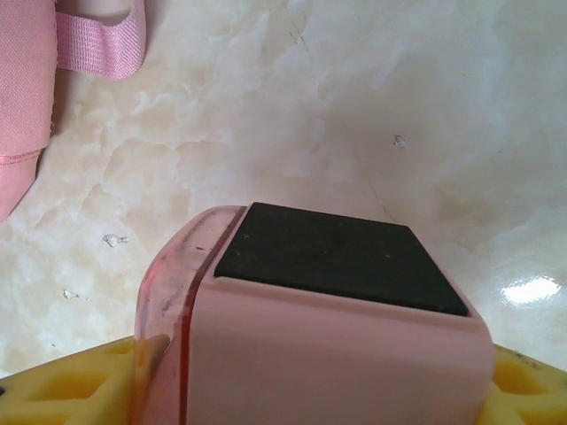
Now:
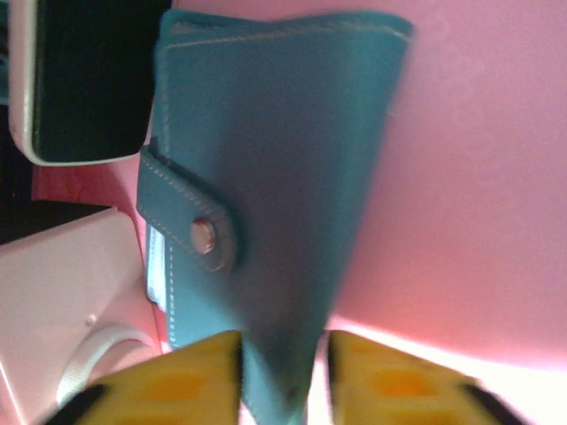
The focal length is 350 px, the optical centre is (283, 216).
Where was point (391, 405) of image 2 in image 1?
on the gripper
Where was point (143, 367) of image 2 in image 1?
on the gripper
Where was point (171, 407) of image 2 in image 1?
on the gripper
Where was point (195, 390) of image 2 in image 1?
on the gripper
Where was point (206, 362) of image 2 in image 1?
on the gripper
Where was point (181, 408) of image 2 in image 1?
on the gripper
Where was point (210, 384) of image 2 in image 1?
on the gripper
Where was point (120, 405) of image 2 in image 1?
on the gripper
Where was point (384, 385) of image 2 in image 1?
on the gripper
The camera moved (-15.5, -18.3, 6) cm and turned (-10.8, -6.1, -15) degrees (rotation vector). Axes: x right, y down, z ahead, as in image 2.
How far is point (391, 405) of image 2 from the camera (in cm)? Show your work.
Same point in image 1: it moves with the camera, so can't triangulate
Depth by eye ~ 5.8 cm
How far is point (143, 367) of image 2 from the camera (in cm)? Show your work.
Same point in image 1: it moves with the camera, so can't triangulate
Depth by eye ~ 7.0 cm
